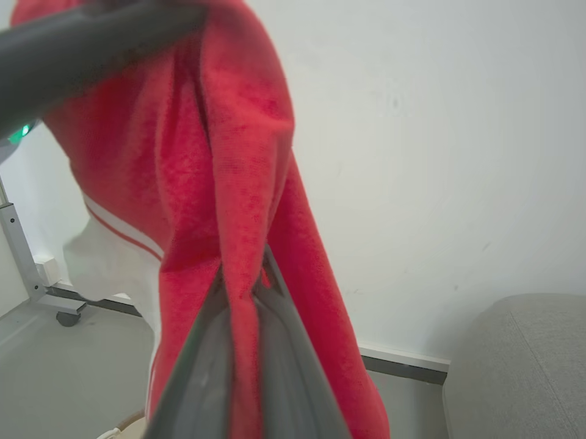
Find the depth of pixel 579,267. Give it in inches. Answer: 20.5 inches
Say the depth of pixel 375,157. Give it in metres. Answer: 0.543 metres
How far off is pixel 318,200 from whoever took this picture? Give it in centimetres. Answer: 59.2 centimetres
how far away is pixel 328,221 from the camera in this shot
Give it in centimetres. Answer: 59.9 centimetres
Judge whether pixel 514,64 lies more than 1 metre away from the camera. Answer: Nope
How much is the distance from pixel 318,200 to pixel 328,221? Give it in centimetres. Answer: 4.6 centimetres
